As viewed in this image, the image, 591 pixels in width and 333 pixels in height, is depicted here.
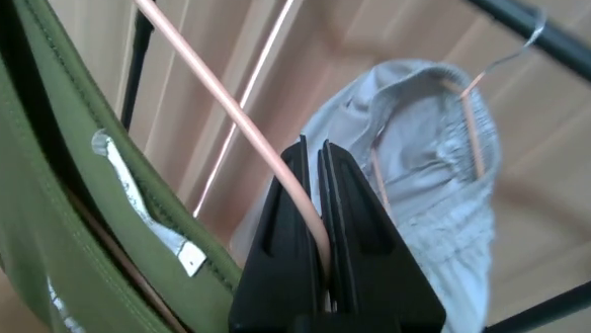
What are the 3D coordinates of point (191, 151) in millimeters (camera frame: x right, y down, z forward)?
(-310, -44, 986)

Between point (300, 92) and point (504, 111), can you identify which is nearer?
point (504, 111)

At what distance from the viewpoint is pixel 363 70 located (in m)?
0.599

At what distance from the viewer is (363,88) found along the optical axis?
0.535 m

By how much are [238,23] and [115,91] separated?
1.591 ft

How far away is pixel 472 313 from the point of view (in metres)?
0.250

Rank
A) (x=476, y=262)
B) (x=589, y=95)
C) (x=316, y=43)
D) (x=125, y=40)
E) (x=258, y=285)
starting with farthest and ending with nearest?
(x=125, y=40) → (x=316, y=43) → (x=589, y=95) → (x=476, y=262) → (x=258, y=285)

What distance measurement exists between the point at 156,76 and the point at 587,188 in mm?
906

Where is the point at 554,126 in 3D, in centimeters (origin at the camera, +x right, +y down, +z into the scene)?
(37.8, -5.9, 48.5)

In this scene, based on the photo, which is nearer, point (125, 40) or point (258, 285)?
point (258, 285)

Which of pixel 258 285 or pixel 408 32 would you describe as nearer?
pixel 258 285

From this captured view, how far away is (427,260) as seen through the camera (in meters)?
0.274

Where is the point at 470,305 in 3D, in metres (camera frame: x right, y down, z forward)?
(0.133, 0.106, 0.252)

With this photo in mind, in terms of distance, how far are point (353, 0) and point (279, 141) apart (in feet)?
1.149

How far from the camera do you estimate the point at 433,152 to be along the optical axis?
363 mm

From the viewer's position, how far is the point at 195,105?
882 mm

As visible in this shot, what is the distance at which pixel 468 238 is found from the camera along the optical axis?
0.262 metres

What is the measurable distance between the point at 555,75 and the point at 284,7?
1.451 ft

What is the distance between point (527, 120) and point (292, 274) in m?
0.556

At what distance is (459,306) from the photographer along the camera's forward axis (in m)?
0.256

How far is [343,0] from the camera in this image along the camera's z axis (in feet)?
1.884

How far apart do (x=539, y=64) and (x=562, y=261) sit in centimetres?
30.7

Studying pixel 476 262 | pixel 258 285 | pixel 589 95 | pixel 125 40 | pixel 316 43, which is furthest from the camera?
pixel 125 40
